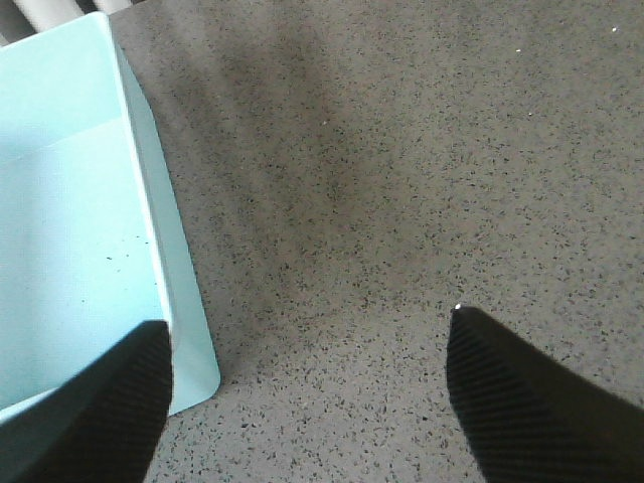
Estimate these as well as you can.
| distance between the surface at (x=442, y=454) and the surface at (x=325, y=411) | 2.8 inches |
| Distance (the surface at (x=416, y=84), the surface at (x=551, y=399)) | 15.9 inches |
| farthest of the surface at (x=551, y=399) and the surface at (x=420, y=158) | the surface at (x=420, y=158) |
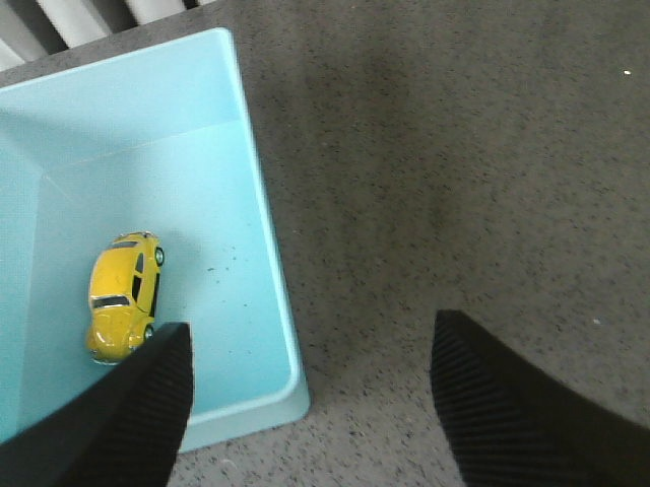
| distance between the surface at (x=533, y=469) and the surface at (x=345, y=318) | 12.5 inches |
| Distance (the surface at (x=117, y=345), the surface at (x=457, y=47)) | 16.8 inches |
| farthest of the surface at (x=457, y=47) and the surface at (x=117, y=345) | the surface at (x=457, y=47) |
